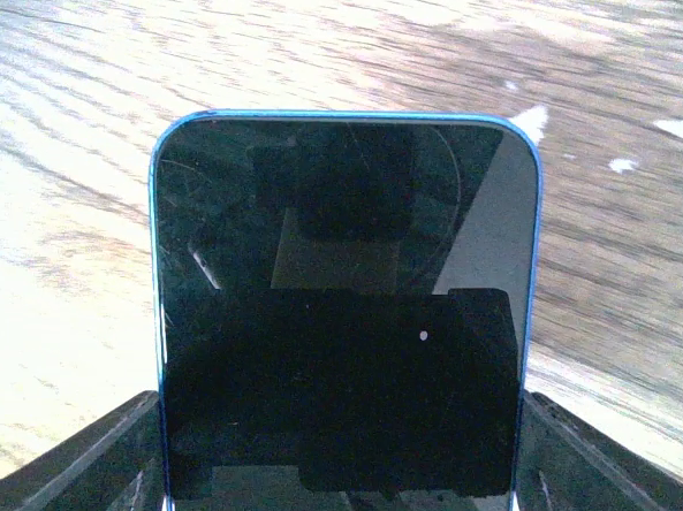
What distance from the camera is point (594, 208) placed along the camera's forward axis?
0.135 m

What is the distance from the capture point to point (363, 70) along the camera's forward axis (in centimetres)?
15.5

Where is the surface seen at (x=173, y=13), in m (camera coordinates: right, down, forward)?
(-0.067, -0.097, 0.177)

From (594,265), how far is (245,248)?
0.353 feet

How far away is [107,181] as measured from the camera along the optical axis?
189 millimetres

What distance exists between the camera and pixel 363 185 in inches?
3.30

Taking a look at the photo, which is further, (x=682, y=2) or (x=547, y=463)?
(x=682, y=2)

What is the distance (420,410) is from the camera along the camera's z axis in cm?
8.7

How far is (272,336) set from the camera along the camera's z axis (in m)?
0.085

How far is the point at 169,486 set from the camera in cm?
8.7

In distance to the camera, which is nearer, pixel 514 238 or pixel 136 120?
pixel 514 238

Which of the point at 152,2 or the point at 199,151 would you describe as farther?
the point at 152,2

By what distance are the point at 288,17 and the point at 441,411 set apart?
0.145m

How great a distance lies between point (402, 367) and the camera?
0.283ft

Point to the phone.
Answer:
[342, 315]

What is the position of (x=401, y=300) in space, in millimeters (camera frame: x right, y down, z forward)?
(11, 9, 86)

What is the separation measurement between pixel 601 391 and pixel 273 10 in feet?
0.558

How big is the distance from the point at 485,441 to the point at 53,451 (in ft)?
0.246
